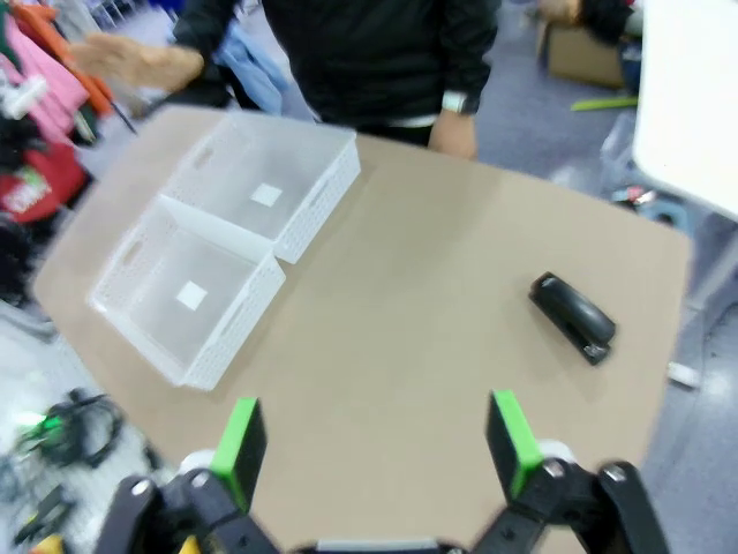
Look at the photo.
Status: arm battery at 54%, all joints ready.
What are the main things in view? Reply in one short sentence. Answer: Two white baskets and a black stapler sit on a tan table, with a person standing behind it and gripper fingers in front.
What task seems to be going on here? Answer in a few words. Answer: Probably putting an item in a basket
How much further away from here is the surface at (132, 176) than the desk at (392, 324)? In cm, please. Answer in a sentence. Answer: It's 32.8 cm deeper.
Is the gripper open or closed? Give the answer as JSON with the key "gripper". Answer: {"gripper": "open"}
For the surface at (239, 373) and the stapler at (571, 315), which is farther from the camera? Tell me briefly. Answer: The surface at (239, 373).
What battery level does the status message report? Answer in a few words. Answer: 54%
